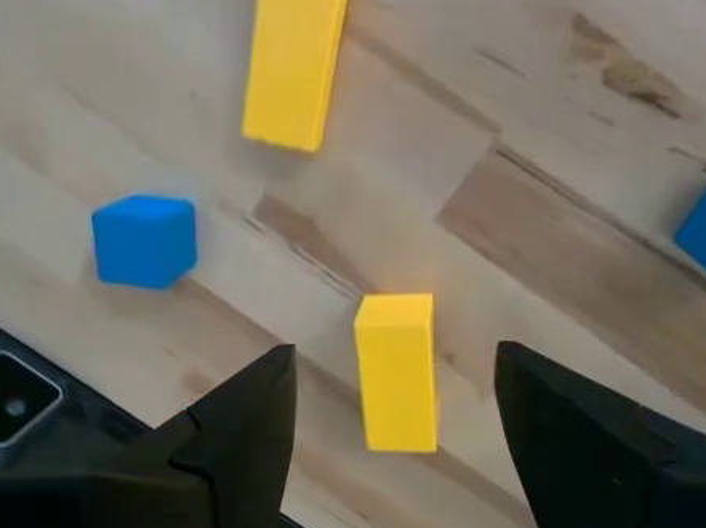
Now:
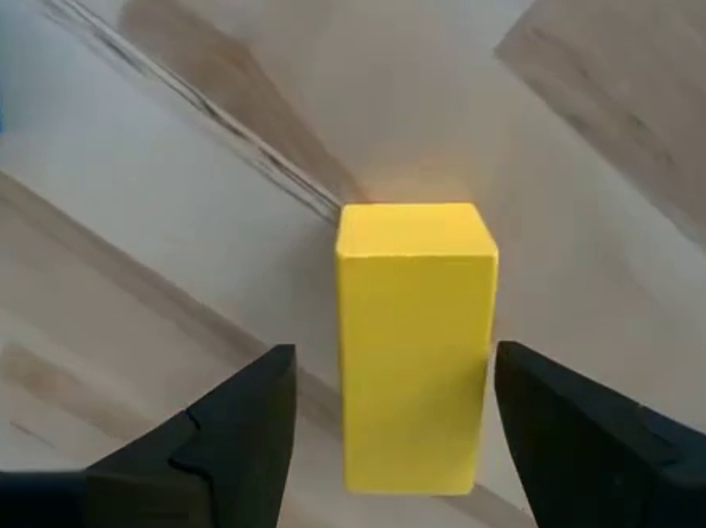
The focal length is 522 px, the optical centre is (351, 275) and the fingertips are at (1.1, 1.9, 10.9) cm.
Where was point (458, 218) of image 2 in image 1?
[420, 302]
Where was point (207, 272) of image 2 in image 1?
[294, 330]
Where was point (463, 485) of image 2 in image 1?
[431, 446]
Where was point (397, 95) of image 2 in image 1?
[388, 240]
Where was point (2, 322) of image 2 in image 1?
[189, 357]
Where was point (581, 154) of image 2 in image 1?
[488, 267]
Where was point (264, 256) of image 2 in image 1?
[323, 322]
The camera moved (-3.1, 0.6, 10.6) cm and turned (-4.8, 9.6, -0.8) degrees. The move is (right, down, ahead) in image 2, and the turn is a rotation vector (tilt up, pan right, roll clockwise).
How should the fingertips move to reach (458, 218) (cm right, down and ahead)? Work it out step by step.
Match in image 1: (420, 302)
Lens distortion: small
With the camera's turn undone = (420, 302) rotated by (4.8, -9.6, 0.8) degrees = (332, 258)
Disparity in x = 332 - 458 = -126 px
Pixels from centre = 332 - 351 = -19 px
Depth = (focal length · move right - pixels from centre · move ahead) / disparity = (522 · (-3.1) - (-19) · 10.6) / (-126) = (-1618.2 - (-201.4)) / (-126) = -1416.8 / (-126) = 11.2 cm
Right of the camera = (x - centre x) · depth / focal length = (458 - 351) · 11.2 / 522 = 2.3 cm
Down from the camera = (y - centre y) · depth / focal length = (218 - 275) · 11.2 / 522 = -1.2 cm
Offset = (right, down, depth) - fingertips = (2.3, -1.2, 11.2) - (1.1, 1.9, 10.9) = (1.2, -3.1, 0.3) cm
Would the fingertips close on that exact spot? no
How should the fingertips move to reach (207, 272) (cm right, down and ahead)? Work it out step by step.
Match in image 1: (294, 330)
Lens distortion: small
With the camera's turn undone = (294, 330) rotated by (4.8, -9.6, 0.8) degrees = (203, 286)
Disparity in y = 286 - 272 = 14 px
Pixels from centre = 286 - 275 = 11 px
Depth = (focal length · move down - pixels from centre · move ahead) / disparity = (522 · 0.6 - 11 · 10.6) / 14 = (313.2 - 116.6) / 14 = 196.6 / 14 = 14.0 cm
Right of the camera = (x - centre x) · depth / focal length = (207 - 351) · 14.0 / 522 = -3.9 cm
Down from the camera = (y - centre y) · depth / focal length = (272 - 275) · 14.0 / 522 = -0.1 cm
Offset = (right, down, depth) - fingertips = (-3.9, -0.1, 14.0) - (1.1, 1.9, 10.9) = (-5.0, -2.0, 3.1) cm
Would the fingertips close on that exact spot? no
